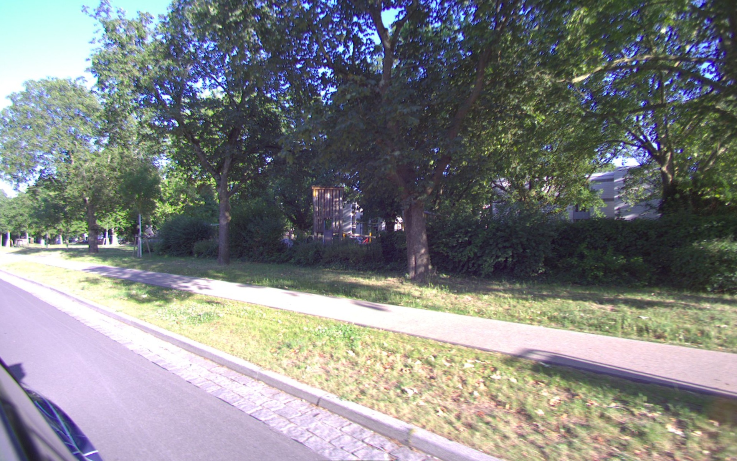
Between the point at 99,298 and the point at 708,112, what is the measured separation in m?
12.9

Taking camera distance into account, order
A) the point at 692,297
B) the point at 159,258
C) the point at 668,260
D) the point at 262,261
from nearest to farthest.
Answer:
the point at 692,297, the point at 668,260, the point at 262,261, the point at 159,258

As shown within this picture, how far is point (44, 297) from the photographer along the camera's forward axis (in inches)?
390

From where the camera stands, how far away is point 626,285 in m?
8.05

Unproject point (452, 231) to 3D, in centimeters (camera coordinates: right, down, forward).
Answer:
(234, 6, 994)

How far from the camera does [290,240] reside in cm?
1655

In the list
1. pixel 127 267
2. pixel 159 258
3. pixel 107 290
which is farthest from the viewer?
pixel 159 258

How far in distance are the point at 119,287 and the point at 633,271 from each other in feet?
43.3

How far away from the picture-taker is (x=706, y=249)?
730 centimetres

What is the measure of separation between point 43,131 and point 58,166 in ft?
7.63

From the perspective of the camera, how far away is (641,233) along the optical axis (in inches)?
346

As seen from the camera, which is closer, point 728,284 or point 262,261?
point 728,284

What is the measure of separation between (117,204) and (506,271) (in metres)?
28.3

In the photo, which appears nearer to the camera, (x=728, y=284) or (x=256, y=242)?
(x=728, y=284)

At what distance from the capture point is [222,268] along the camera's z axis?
1501 centimetres

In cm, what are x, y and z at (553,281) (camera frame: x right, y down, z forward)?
(443, 118, 891)

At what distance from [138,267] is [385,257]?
12.0 meters

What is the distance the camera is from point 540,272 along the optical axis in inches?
368

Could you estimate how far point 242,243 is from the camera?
17331 millimetres

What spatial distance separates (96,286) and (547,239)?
12548 mm

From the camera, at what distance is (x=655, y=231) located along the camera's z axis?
848 centimetres

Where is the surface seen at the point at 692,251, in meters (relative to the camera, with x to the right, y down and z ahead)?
(6.65, 0.43, 7.72)

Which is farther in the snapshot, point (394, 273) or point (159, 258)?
point (159, 258)
